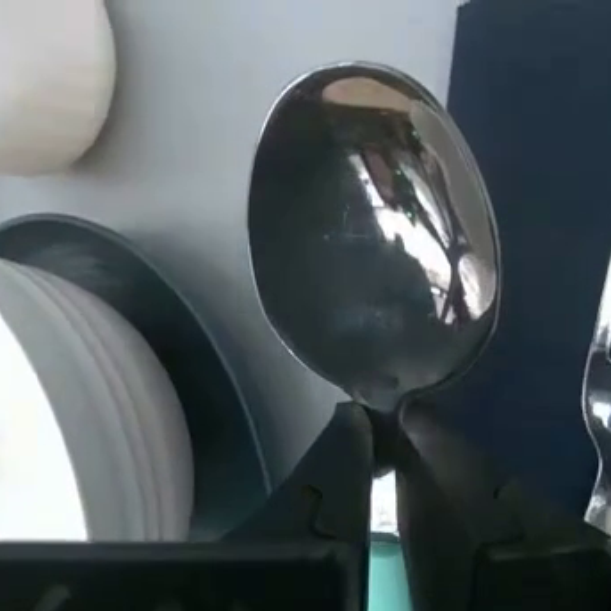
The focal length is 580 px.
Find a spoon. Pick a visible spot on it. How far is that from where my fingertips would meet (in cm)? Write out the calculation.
Where the fingertips would meet: pixel (382, 422), depth ≈ 10.9 cm
Spoon: pixel (371, 223), depth ≈ 10.3 cm
Ahead = object depth - fingertip depth = 10.3 - 10.9 = -0.6 cm
Right of the fingertips ≈ -0.2 cm
Down from the fingertips ≈ -3.6 cm
Distance = √(ahead² + right² + down²) = √((-0.6)² + (-0.2)² + (-3.6)²) = 3.7 cm
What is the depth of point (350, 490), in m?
0.070
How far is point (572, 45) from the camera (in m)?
0.129
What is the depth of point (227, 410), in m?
0.185
